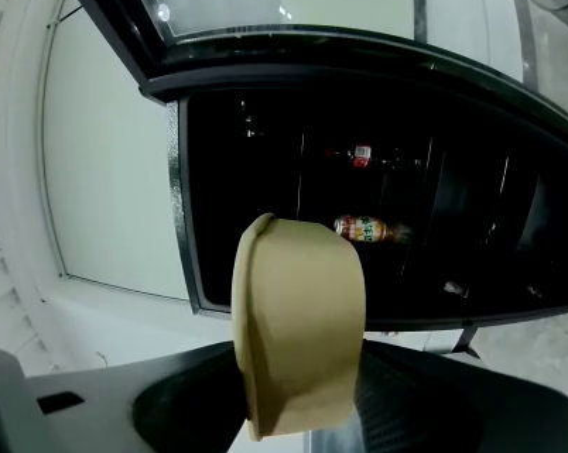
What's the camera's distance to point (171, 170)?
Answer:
28.5 cm
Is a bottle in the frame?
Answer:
Yes
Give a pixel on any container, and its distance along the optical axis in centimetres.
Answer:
(297, 322), 7.5 cm
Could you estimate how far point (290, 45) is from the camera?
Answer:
16.3 cm
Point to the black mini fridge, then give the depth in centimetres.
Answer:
(474, 230), 54.3 cm
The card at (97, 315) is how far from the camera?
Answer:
I can't find the card in this picture.
